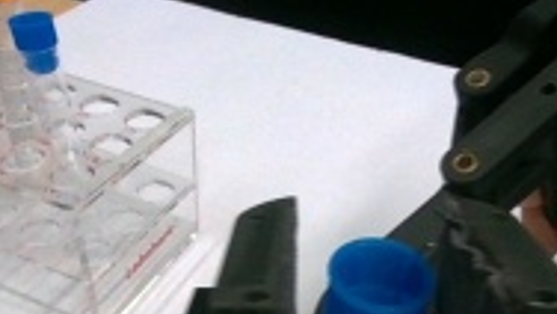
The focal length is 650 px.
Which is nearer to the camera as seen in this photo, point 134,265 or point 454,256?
point 454,256

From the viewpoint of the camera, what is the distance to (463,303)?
7.9 centimetres

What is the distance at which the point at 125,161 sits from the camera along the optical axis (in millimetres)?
258

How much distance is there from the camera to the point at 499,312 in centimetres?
6.9

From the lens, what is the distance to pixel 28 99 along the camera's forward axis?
298 mm

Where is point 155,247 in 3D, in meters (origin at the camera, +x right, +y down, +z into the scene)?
(-0.056, 0.042, 0.298)

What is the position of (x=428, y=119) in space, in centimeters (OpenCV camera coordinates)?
(10.2, -2.4, 43.8)

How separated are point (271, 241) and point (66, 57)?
0.43 metres

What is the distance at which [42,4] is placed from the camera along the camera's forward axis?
61.3 centimetres

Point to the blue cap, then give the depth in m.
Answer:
(377, 300), 0.099 m

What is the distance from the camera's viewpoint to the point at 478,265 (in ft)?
0.25

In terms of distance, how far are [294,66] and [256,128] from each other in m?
0.10

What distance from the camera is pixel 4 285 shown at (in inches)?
11.52

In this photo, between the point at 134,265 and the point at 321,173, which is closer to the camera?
the point at 134,265

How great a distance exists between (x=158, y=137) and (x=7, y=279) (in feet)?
0.33

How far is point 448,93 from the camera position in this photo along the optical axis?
1.546 ft

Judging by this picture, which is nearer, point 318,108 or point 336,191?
point 336,191

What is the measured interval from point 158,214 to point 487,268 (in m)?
0.23
